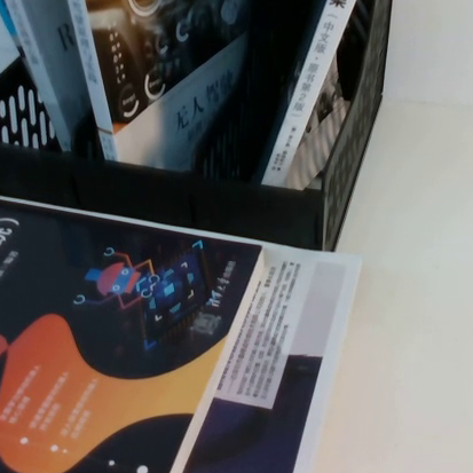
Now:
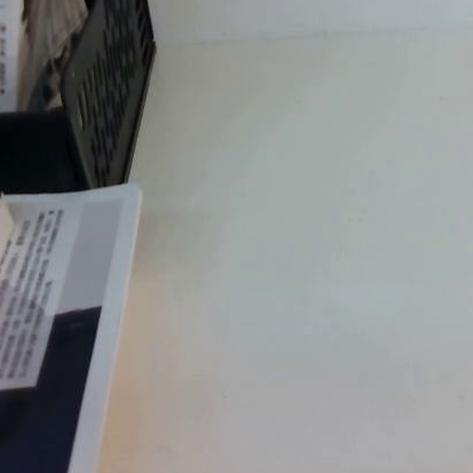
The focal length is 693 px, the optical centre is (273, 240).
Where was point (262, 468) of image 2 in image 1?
out of view
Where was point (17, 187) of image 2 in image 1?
[269, 236]
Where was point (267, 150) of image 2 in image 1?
[464, 227]
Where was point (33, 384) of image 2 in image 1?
[270, 407]
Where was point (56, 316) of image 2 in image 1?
[289, 356]
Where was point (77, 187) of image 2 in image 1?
[313, 247]
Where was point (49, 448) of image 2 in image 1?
[278, 460]
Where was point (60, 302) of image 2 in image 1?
[292, 345]
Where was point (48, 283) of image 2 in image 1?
[285, 326]
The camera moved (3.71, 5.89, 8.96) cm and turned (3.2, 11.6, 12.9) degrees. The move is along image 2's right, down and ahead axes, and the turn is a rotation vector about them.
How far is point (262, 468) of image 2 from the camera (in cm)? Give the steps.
Same point in image 1: out of view, so can't triangulate
Depth by eye ≈ 27.6 cm
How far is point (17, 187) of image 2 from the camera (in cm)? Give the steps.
Same point in image 1: (269, 236)
Lens distortion: small
Corrected for the turn = (269, 236) rotated by (-3.2, -11.6, -12.9) degrees = (131, 292)
Parallax in x = 131 − 17 = 114 px
Pixels from centre = 131 − 273 = -142 px
Depth = (focal length × move right − pixels from centre × move ahead) ÷ parallax = (693 × 3.71 − (-142) × 8.96) ÷ 114 = (2571.03 − (-1272.32)) ÷ 114 = 3843.35 ÷ 114 = 33.7 cm
